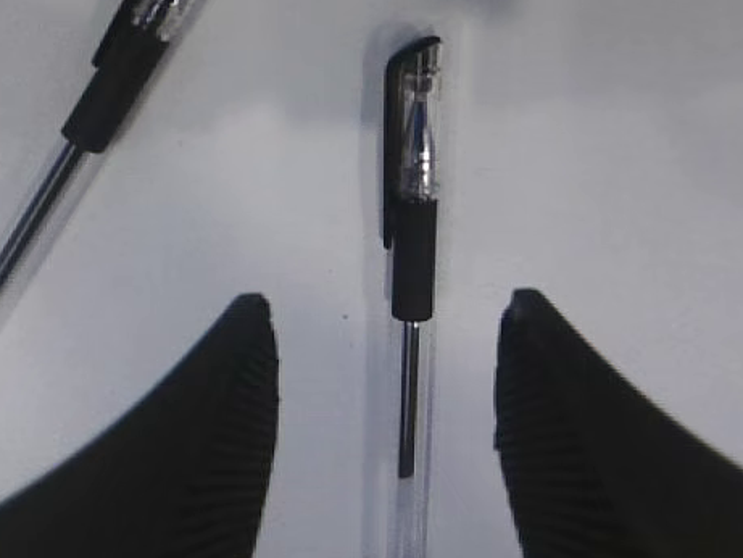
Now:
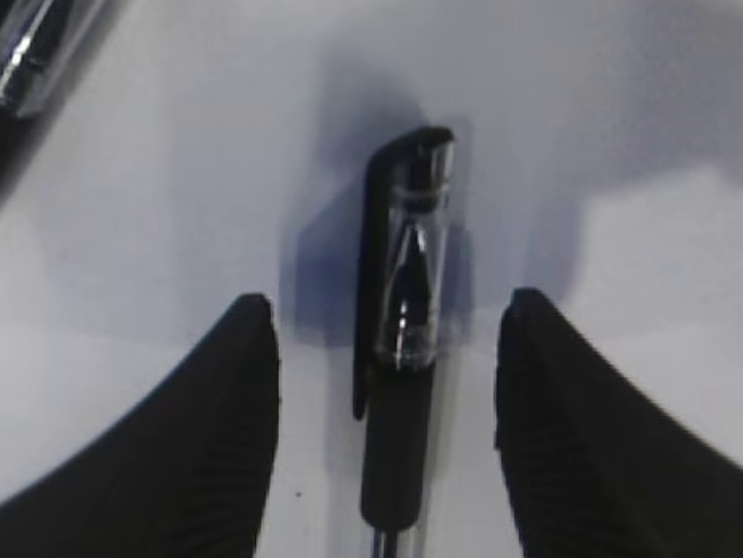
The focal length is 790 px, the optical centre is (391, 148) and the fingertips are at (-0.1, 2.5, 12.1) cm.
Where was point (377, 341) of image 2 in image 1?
[400, 184]
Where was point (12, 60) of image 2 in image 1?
out of view
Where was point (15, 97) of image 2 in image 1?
[160, 24]
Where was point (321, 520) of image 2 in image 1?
[361, 335]
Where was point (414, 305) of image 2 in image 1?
[424, 155]
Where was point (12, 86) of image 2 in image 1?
[159, 15]
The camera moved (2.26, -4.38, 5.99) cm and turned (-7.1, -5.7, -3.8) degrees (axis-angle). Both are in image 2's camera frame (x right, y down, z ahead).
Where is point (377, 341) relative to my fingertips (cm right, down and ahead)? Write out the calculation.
Same point in image 1: (400, 184)
Lens distortion: small
Without the rotation = (400, 184) rotated by (7.1, 5.7, 3.8) degrees = (480, 89)
Shift in y = 89 - 341 = -252 px
Pixels from centre = 89 - 148 = -59 px
Depth = (focal length × move down - pixels from centre × move ahead) / shift = (790 × (-4.38) - (-59) × 5.99) / (-252) = (-3460.2 - (-353.41)) / (-252) = -3106.79 / (-252) = 12.3 cm
Right of the camera = (x - centre x) × depth / focal length = (377 - 391) × 12.3 / 790 = -0.2 cm
Down from the camera = (y - centre y) × depth / focal length = (341 - 148) × 12.3 / 790 = 3.0 cm
From the fingertips = (right, down, depth) - fingertips = (-0.2, 3.0, 12.3) - (-0.1, 2.5, 12.1) = (-0.1, 0.5, 0.2) cm
Between the fingers? yes
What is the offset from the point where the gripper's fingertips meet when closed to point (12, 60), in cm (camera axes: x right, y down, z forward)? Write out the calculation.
Same point in image 1: out of view, so can't triangulate
Estimated depth ≈ 11.0 cm
Right of the camera = (x - centre x) × depth / focal length = (12 - 391) × 11.0 / 790 = -5.3 cm
Down from the camera = (y - centre y) × depth / focal length = (60 - 148) × 11.0 / 790 = -1.2 cm
From the fingertips = (right, down, depth) - fingertips = (-5.3, -1.2, 11.0) - (-0.1, 2.5, 12.1) = (-5.2, -3.7, -1.1) cm
Between the fingers? no
